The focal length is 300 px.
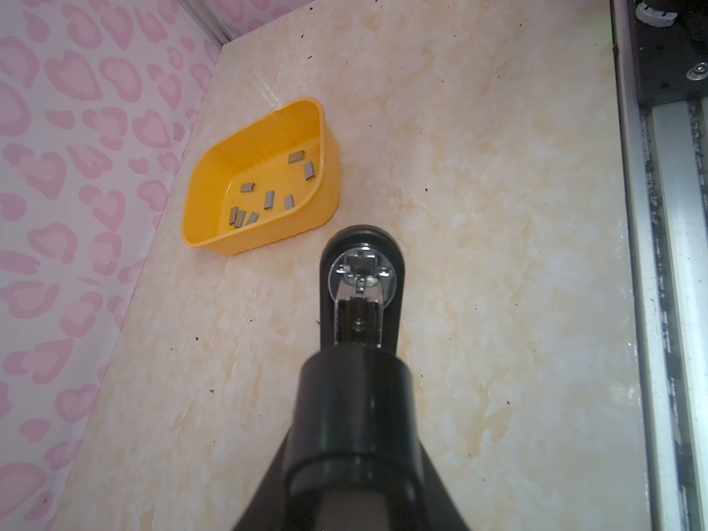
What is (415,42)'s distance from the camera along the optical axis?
1.374 feet

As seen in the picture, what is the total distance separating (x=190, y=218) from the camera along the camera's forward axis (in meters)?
0.436

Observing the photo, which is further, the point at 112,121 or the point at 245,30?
the point at 245,30

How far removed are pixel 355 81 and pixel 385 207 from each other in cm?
21.9

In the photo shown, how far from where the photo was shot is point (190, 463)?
0.371 metres

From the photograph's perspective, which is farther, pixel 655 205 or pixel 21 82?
pixel 21 82

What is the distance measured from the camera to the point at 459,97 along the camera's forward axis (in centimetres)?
35.8

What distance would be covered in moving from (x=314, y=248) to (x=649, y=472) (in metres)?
0.345

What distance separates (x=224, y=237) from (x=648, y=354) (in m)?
0.419

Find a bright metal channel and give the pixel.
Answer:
[360, 294]

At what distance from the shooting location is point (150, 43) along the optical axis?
0.600 meters

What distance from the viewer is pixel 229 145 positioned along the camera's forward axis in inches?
17.84

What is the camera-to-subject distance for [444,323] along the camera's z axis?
0.287 meters

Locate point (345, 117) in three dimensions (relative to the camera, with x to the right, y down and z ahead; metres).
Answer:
(-0.014, -0.203, 0.436)

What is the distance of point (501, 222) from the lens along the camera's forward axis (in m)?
0.292

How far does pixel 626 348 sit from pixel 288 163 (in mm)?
434

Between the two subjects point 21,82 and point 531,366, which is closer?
point 531,366

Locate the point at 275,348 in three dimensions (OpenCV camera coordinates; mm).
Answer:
(-98, 96, 367)
